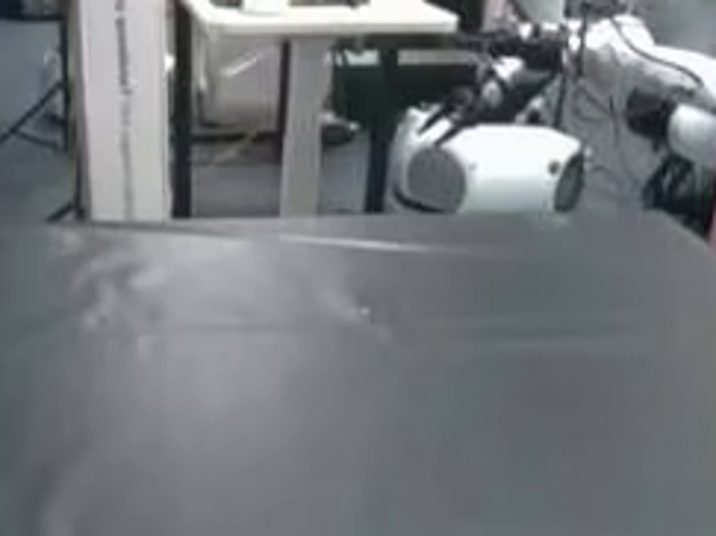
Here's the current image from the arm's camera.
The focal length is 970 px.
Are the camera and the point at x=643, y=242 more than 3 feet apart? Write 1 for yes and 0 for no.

0

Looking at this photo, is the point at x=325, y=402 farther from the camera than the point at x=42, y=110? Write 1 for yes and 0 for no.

0

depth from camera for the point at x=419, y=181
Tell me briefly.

9.6 feet from the camera.

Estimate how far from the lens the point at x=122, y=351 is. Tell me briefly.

1.6 feet from the camera.

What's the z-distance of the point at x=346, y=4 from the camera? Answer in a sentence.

It's about 4.9 feet away.

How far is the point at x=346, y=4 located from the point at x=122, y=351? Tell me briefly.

Looks like 3.6 feet.

